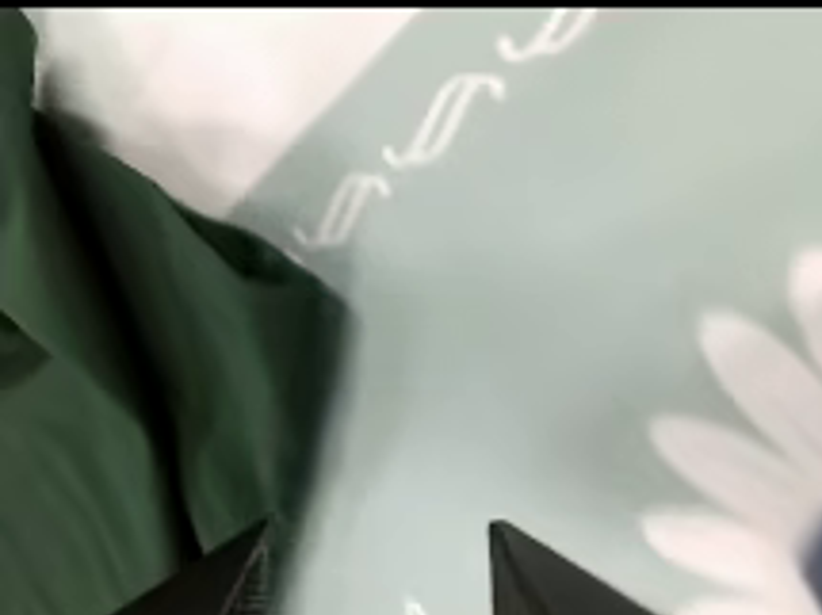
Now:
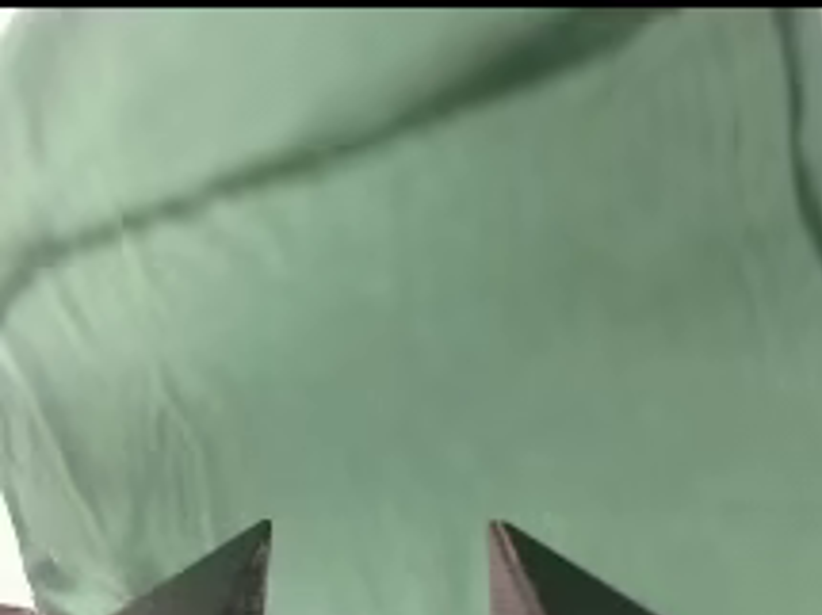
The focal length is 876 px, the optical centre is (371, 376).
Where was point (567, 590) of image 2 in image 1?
on the gripper
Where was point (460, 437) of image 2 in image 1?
hidden
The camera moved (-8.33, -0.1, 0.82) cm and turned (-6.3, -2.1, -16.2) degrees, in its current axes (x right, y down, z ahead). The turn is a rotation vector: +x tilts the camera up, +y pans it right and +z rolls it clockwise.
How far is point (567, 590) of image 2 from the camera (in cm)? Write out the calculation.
In image 1: it moves with the camera, so can't triangulate
Depth ≈ 15.4 cm
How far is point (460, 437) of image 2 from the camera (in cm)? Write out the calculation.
In image 1: hidden, so can't triangulate
Depth ≈ 30.7 cm
